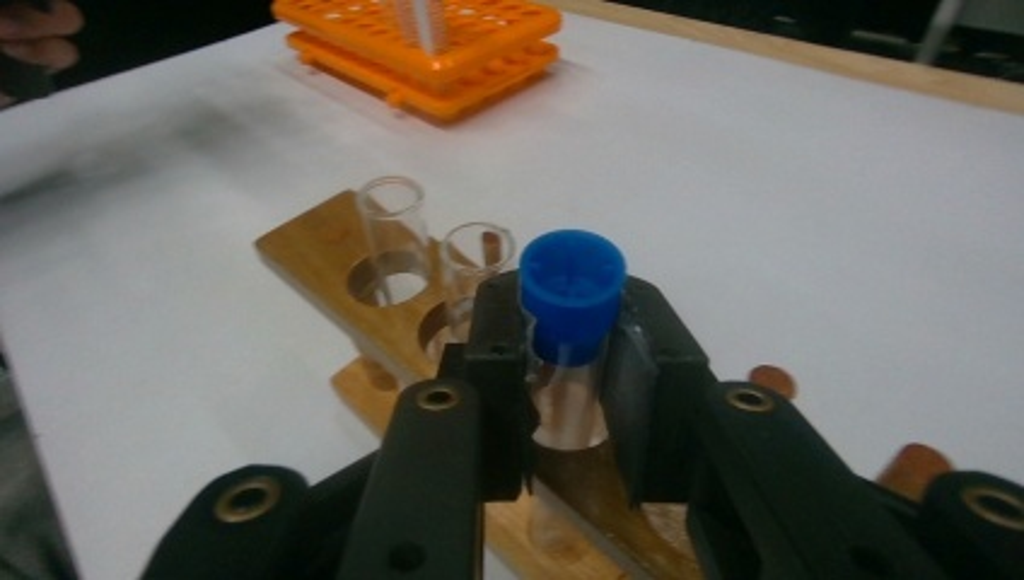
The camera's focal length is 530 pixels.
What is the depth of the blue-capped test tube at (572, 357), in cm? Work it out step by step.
True size ≈ 3.8 cm
Opposite edges: (572, 230), (572, 448)
Size in pixels = 448 - 230 = 218 px
Depth = focal length · true size / size in pixels = 530 · 3.8 / 218 = 9.2 cm
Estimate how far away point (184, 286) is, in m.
0.27
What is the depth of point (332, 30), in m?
0.40
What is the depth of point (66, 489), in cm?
19.7
